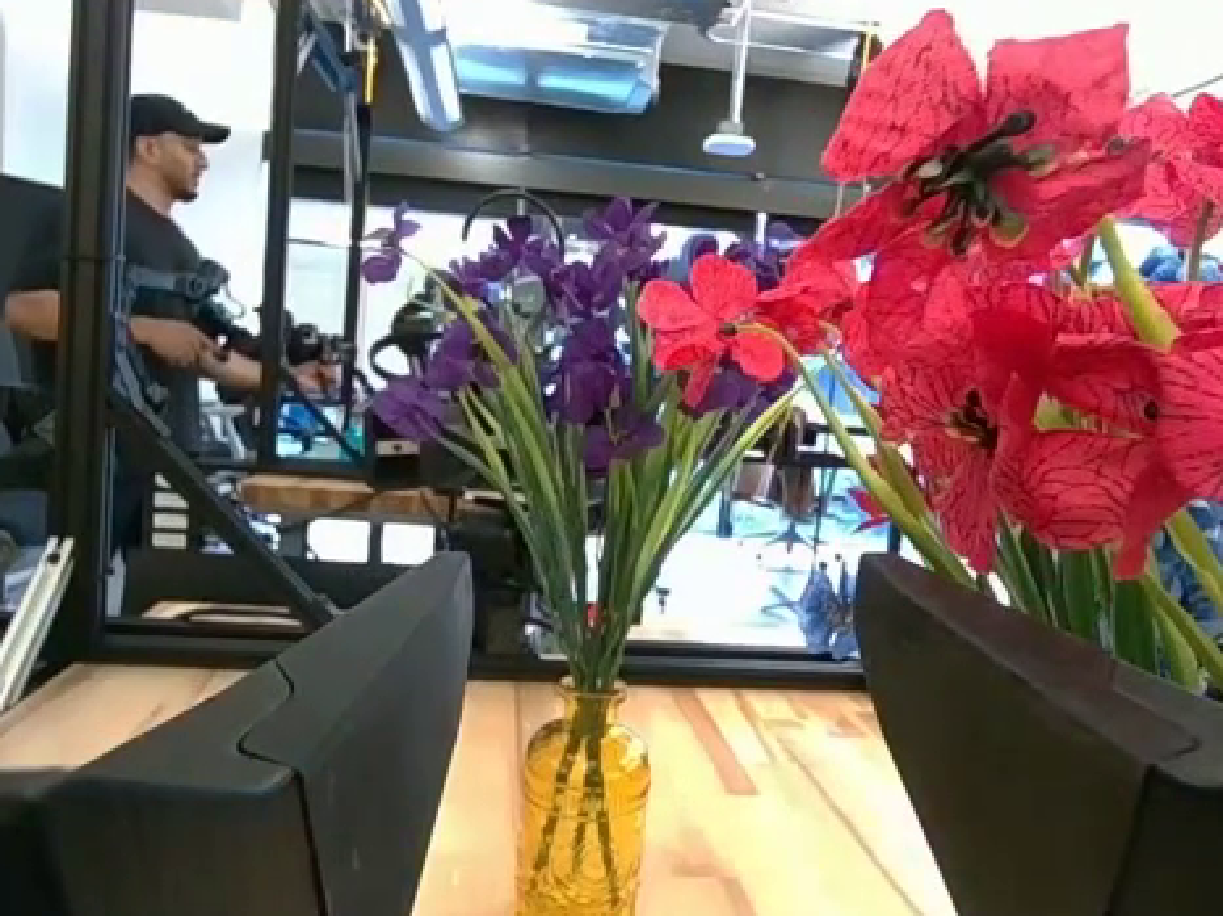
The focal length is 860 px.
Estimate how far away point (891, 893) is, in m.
0.472
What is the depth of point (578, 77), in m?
4.132
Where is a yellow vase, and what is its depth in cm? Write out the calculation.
Pixel: (589, 759)
Edges: (527, 804), (644, 811)
Apparent size = sqrt((644 - 527)^2 + (811 - 804)^2) = 117 px
Real size: about 5.7 cm
Depth = focal length * real size / apparent size = 860 * 5.7 / 117 = 41.9 cm
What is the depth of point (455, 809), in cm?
52.8
